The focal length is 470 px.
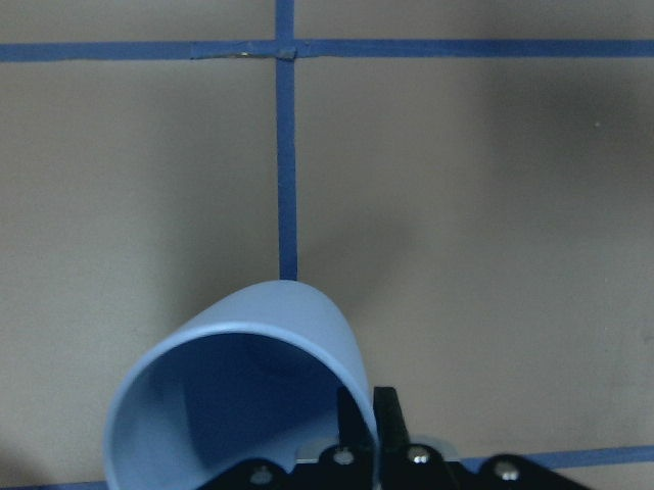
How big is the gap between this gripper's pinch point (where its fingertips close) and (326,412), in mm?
55

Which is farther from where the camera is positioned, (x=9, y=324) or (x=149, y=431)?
(x=9, y=324)

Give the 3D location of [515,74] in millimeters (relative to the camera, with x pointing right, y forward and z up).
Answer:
(99, 253, 91)

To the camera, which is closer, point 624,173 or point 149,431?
point 149,431

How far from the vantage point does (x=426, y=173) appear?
0.254 metres

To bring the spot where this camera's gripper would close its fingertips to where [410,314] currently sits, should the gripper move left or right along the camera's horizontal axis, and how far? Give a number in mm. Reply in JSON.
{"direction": "right", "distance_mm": 31}

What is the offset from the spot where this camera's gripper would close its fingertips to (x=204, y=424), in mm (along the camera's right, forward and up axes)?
(-63, 32, -15)

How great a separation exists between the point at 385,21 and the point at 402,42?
0.044 ft

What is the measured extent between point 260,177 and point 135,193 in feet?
0.213

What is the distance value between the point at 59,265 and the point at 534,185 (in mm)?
256

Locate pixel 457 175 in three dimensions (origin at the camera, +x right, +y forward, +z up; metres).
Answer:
(0.068, 0.255, 0.037)

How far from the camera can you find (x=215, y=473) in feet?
0.581

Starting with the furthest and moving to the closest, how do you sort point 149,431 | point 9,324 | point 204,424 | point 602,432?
point 602,432 → point 9,324 → point 204,424 → point 149,431

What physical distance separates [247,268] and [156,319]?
5.5 cm

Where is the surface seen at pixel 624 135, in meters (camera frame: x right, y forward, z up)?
(0.161, 0.259, 0.060)

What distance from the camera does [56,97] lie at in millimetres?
240

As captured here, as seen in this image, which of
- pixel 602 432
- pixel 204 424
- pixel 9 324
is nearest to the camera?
pixel 204 424

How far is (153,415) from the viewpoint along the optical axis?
0.546ft

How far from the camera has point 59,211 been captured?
0.244 metres

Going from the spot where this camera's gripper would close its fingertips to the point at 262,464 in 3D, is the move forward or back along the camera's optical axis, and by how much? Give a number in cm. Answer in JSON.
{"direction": "back", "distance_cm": 5.3}

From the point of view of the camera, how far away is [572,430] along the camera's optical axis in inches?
10.50

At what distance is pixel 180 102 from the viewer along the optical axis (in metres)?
0.244

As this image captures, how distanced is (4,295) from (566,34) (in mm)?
328

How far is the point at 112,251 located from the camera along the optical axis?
0.247 m

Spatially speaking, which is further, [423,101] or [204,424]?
[423,101]

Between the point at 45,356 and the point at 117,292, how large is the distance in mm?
51

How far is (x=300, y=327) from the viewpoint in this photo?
0.481ft
